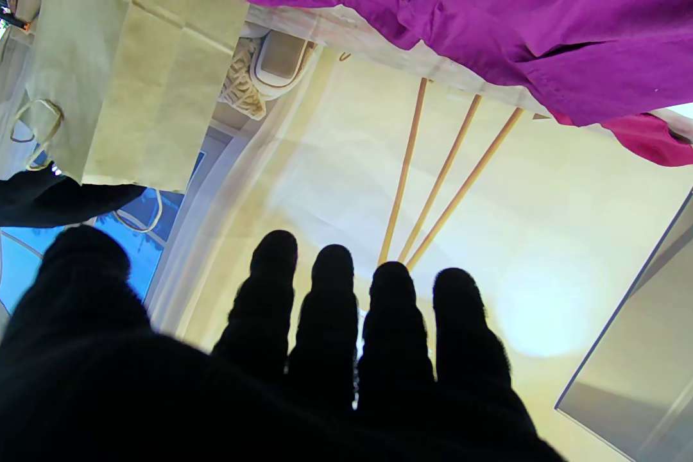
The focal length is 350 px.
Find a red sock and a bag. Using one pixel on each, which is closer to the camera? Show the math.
Red sock: pixel (649, 137), depth ≈ 36.5 cm
Bag: pixel (136, 90), depth ≈ 30.2 cm
Comparison: 30.2 < 36.5
Answer: bag
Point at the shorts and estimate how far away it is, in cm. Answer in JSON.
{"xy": [508, 58], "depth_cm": 32.2}
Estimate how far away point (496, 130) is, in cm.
56.6
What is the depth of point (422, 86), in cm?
62.1
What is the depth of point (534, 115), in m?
0.542
